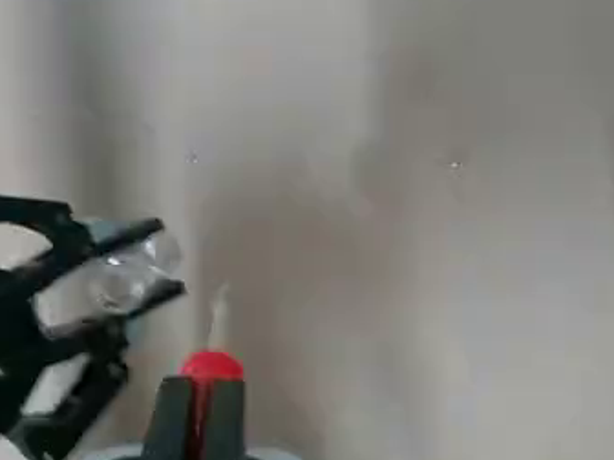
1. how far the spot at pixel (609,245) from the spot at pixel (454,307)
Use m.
0.099 m.
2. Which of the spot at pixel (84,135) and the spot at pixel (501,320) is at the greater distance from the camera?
The spot at pixel (84,135).
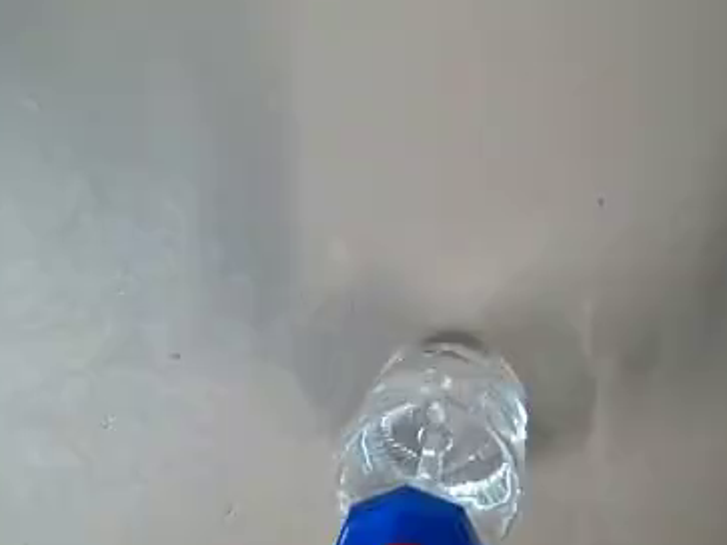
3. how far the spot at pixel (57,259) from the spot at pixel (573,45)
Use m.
0.191 m.
